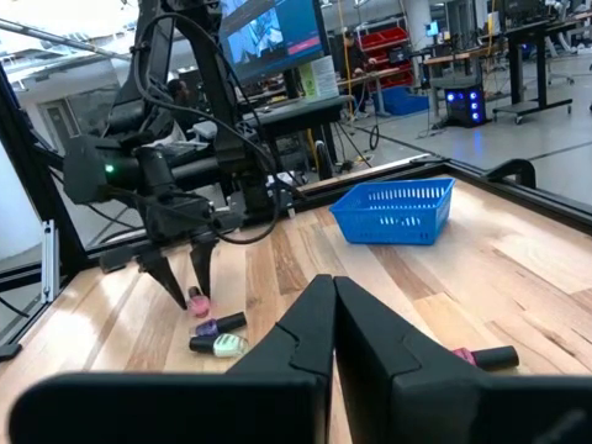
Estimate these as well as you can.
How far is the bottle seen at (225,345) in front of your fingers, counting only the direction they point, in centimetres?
23.5 centimetres
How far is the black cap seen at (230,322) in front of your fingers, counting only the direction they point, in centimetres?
27.8 centimetres
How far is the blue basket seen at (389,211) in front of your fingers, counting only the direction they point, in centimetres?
39.7 centimetres
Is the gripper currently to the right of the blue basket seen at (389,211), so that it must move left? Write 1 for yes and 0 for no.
0
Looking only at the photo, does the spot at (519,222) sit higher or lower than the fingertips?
higher
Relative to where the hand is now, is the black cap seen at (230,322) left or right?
left
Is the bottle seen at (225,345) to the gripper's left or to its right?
left
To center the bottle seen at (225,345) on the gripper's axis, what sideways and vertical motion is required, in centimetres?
8.3 centimetres to the left and 20.1 centimetres down
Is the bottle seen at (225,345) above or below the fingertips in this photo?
below
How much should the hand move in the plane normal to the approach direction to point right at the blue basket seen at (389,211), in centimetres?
10.9 centimetres to the right and 11.3 centimetres down
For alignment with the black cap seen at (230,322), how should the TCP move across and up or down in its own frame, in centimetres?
8.5 centimetres to the left and 20.2 centimetres down
